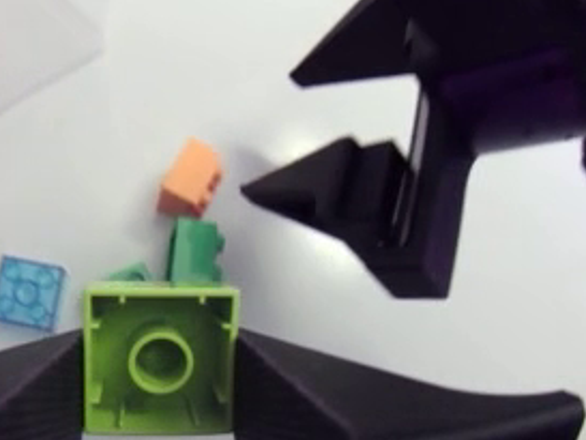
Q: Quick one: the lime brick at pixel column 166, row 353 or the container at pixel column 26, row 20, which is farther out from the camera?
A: container
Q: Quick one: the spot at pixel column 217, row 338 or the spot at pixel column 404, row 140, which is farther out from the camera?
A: spot at pixel column 404, row 140
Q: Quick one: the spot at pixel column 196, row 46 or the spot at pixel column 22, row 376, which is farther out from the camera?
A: spot at pixel column 196, row 46
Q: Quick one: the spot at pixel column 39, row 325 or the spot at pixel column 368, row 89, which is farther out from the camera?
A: spot at pixel column 368, row 89
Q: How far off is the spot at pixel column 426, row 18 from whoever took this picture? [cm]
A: 14.6
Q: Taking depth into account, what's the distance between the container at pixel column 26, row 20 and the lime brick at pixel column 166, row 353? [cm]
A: 26.5
